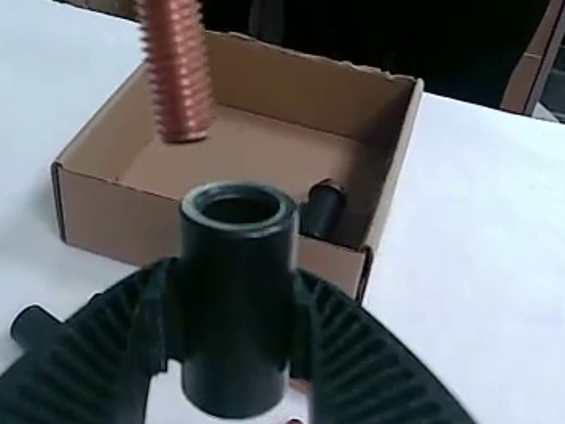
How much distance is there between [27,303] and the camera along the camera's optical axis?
329mm

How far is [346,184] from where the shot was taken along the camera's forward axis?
0.414m

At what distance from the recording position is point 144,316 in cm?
11.8

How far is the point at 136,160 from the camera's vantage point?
0.410 metres

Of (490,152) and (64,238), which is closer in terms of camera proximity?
(64,238)

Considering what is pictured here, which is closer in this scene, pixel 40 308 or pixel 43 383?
pixel 43 383

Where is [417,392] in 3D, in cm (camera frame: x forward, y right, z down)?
(10.2, 1.9, 2.5)

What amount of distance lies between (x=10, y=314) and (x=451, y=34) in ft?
2.428

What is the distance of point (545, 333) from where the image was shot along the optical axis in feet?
1.139

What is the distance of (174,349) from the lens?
0.435 feet

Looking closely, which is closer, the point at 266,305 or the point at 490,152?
the point at 266,305

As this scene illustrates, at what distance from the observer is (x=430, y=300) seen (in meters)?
0.356

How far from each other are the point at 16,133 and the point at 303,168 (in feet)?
0.568

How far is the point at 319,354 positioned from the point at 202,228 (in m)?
0.029

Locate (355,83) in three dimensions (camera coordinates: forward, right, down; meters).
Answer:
(0.425, 0.043, -0.076)

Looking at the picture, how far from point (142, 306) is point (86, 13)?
478 millimetres

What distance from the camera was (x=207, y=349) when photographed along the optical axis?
13.3 centimetres
